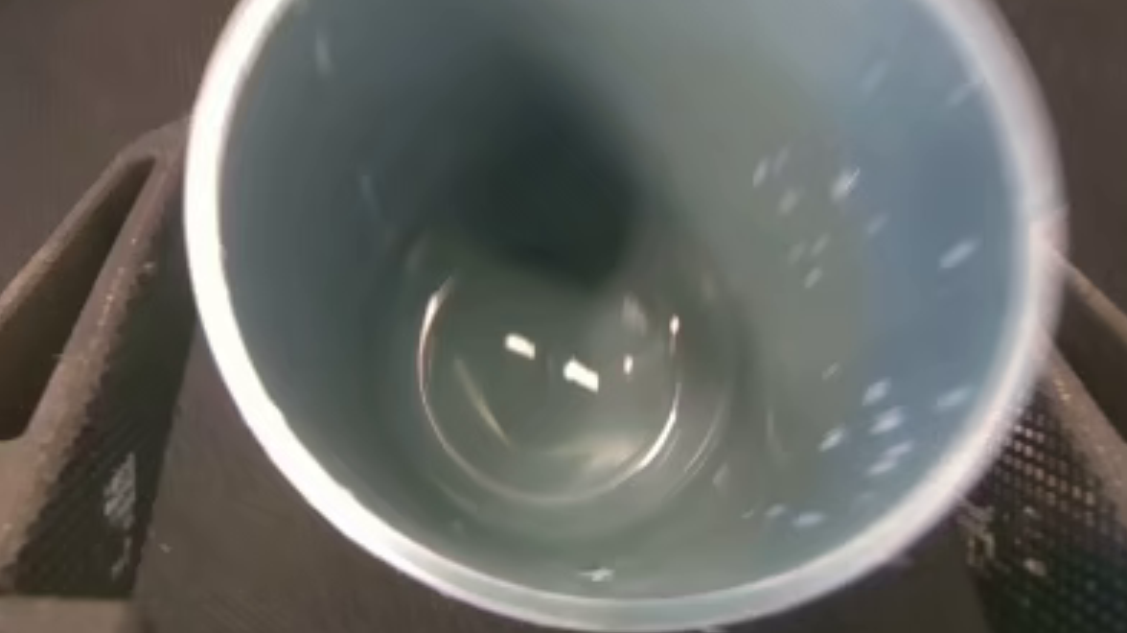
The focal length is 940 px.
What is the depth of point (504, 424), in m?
0.16
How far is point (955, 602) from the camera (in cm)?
15.8
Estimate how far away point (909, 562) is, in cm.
16.0
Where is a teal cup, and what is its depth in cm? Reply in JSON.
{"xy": [628, 205], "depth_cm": 15.8}
